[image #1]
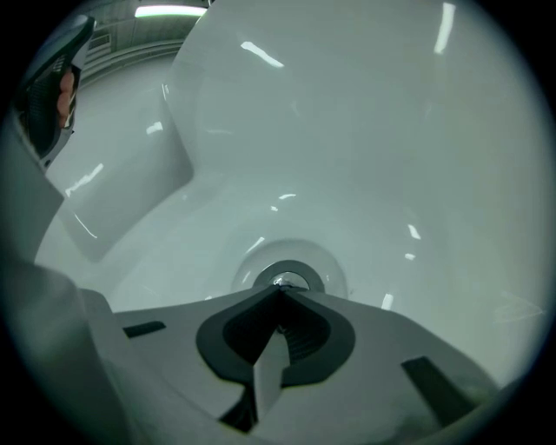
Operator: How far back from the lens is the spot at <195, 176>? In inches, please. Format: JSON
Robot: {"value_in": 17.5}
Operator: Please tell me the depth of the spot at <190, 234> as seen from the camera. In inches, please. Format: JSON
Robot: {"value_in": 15.0}
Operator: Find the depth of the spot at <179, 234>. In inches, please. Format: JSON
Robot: {"value_in": 14.6}
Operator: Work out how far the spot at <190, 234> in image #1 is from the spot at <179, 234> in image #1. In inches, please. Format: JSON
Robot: {"value_in": 1.6}
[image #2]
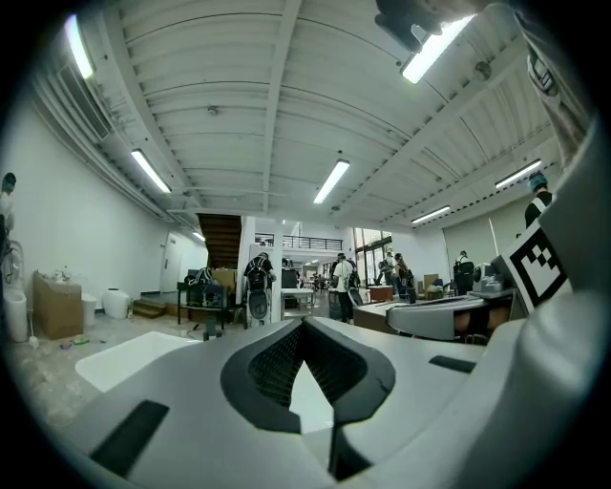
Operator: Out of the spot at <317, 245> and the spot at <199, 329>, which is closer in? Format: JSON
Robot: {"value": "spot at <199, 329>"}
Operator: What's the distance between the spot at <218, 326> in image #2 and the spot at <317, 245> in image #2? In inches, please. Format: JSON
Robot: {"value_in": 164.5}
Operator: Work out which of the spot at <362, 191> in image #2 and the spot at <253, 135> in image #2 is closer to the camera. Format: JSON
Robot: {"value": "spot at <253, 135> in image #2"}
